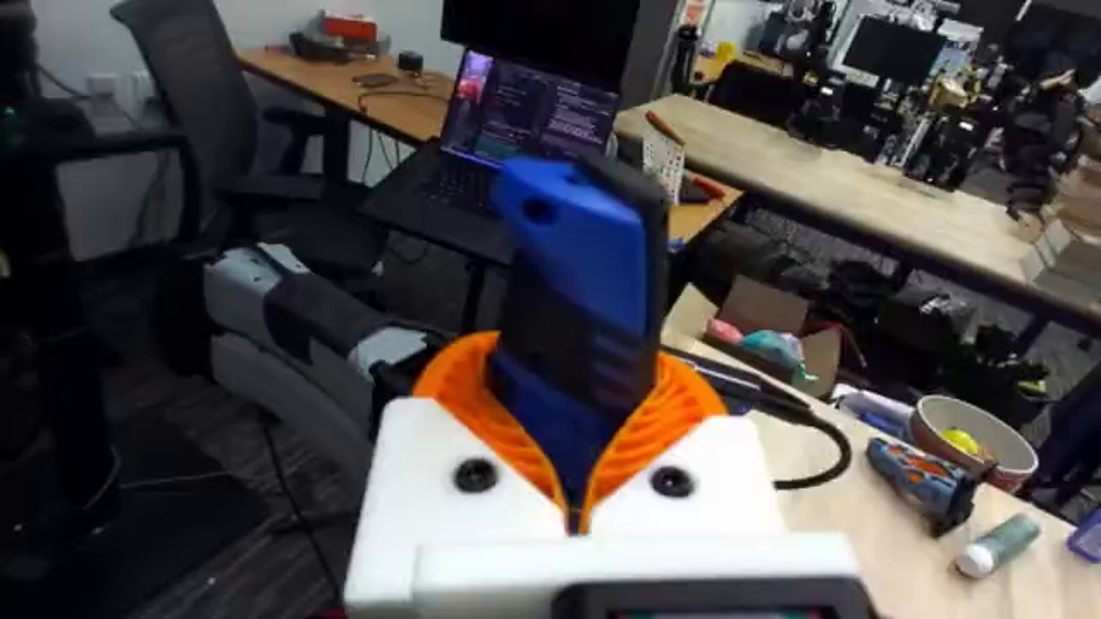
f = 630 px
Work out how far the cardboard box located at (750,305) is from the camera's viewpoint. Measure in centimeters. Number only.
115.7

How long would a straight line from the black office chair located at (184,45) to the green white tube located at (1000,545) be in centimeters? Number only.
170.8

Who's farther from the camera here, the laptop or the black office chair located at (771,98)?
black office chair

